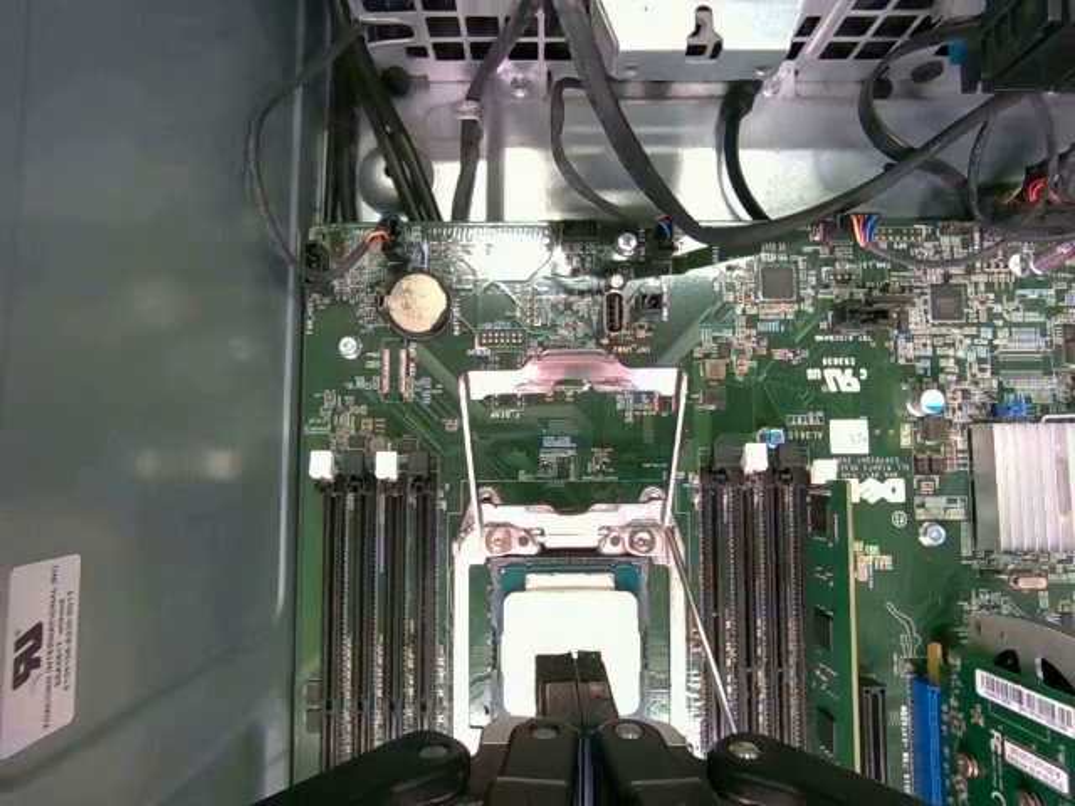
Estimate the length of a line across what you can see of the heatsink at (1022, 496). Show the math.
Actual span ≈ 4.1 cm
Opposite edges: (1022, 423), (1022, 553)
Span in pixels = 553 − 423 = 130 px
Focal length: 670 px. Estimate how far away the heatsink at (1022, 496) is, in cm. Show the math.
Depth = focal length × actual span ÷ span in pixels = 670 × 4.1 ÷ 130 = 21.1 cm
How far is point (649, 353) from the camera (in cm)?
22.6
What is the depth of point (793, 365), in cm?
22.5
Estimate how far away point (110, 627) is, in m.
0.129
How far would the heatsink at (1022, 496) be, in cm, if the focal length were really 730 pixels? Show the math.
Depth = focal length × actual span ÷ span in pixels = 730 × 4.1 ÷ 130 = 23.0 cm
